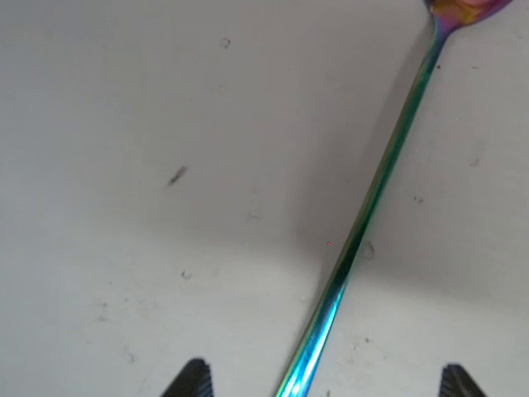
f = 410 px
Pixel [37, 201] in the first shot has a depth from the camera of 16.6 cm.
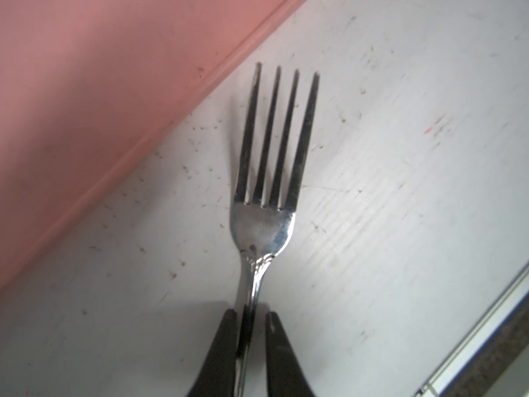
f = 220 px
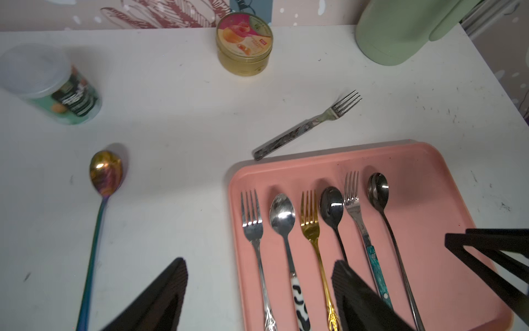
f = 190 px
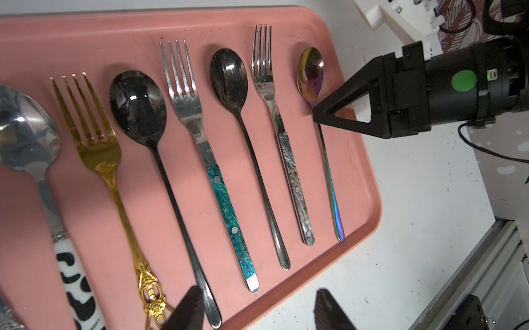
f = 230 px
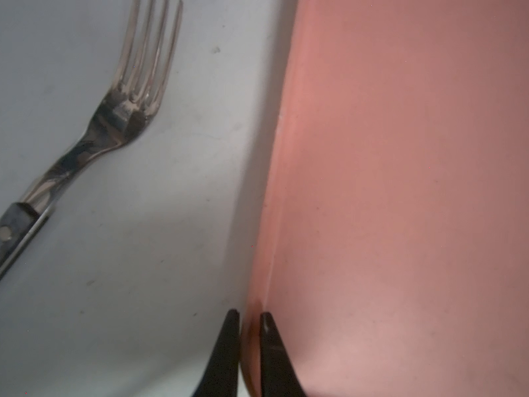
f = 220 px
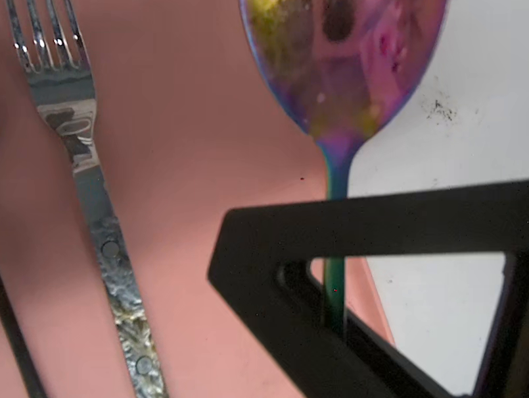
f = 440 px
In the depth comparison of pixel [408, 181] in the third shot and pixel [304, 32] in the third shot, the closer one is pixel [408, 181] in the third shot.
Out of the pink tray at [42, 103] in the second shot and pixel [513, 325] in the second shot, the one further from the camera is pixel [513, 325] in the second shot.
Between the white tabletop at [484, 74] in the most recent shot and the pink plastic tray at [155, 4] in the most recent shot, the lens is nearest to the pink plastic tray.
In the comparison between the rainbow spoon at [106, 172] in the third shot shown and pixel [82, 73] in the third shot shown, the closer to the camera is the rainbow spoon at [106, 172] in the third shot shown.
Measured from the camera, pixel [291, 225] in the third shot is 25.9 cm away.
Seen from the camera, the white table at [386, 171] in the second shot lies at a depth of 9.8 cm.
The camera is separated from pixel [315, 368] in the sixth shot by 7.5 cm.
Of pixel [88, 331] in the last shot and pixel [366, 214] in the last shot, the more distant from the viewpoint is pixel [88, 331] in the last shot.
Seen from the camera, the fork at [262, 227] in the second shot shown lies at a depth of 9.2 cm.
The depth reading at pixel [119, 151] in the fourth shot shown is 18.5 cm.
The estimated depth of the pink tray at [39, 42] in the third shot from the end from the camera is 17.2 cm.
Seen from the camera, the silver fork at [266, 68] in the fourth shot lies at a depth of 25.9 cm.
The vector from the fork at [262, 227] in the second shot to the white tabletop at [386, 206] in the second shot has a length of 5.4 cm.
